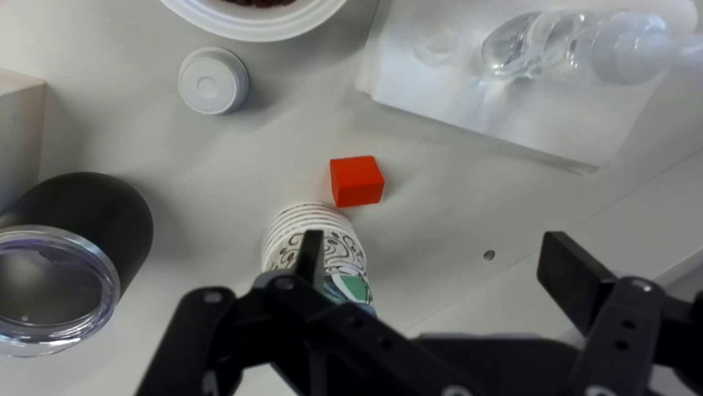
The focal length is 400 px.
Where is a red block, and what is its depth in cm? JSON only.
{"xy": [357, 177], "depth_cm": 34.4}
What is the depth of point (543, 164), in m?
0.418
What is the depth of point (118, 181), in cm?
30.6
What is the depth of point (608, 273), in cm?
12.7
